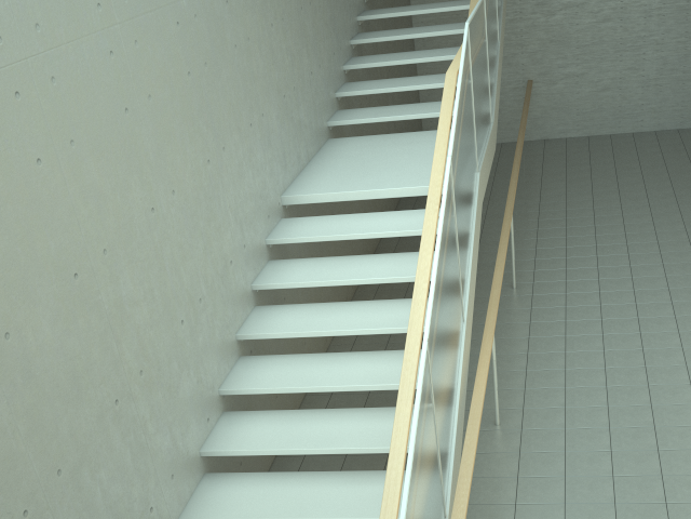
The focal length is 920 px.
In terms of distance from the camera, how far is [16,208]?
4.01 metres

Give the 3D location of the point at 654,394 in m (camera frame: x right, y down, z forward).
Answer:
(2.39, 1.01, 6.94)

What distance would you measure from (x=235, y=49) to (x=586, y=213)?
5.67 metres

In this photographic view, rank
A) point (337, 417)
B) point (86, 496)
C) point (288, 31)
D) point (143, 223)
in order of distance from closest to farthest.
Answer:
point (86, 496) → point (143, 223) → point (337, 417) → point (288, 31)

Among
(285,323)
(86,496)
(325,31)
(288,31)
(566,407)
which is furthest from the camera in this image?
(325,31)

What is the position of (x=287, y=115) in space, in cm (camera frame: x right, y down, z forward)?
(-45, -110, 791)

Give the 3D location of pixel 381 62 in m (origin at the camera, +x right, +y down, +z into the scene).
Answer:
(0.38, -1.87, 9.84)

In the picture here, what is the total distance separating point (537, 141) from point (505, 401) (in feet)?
26.5

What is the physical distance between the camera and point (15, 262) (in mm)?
3947

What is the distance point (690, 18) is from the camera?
13632 millimetres

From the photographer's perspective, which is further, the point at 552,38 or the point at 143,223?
the point at 552,38

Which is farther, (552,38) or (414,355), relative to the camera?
(552,38)

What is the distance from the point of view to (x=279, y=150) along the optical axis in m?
7.61

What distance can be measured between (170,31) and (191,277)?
1358 millimetres

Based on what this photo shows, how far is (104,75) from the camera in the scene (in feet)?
16.1

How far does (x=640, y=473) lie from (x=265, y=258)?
10.3 feet

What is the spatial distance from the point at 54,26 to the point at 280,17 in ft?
11.8

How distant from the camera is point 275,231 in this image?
7221 mm

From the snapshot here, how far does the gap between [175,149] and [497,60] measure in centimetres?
467

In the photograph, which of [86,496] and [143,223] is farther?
[143,223]

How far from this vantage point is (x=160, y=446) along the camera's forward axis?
16.4 ft

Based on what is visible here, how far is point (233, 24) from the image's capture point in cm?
684

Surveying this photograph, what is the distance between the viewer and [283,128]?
25.5 feet
